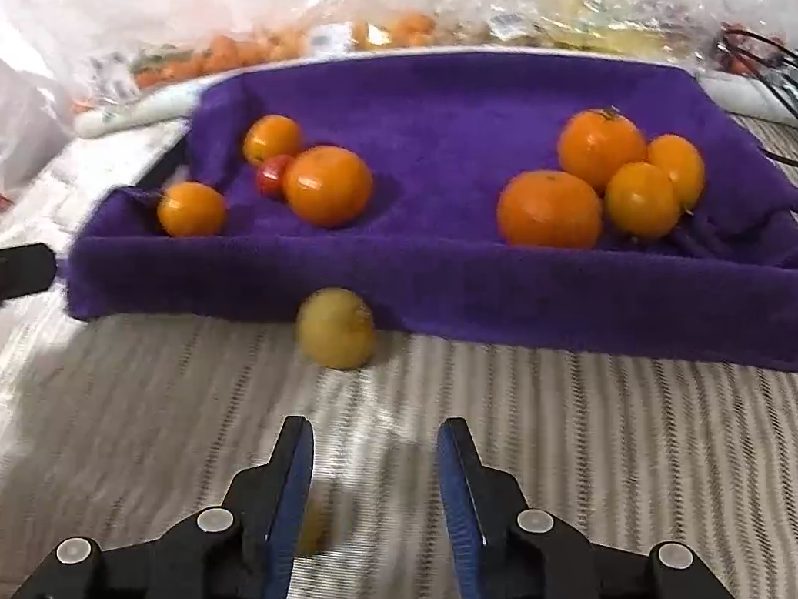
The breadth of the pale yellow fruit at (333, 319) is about 2.8 centimeters.
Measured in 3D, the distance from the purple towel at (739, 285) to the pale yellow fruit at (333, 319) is 14.3 centimeters.
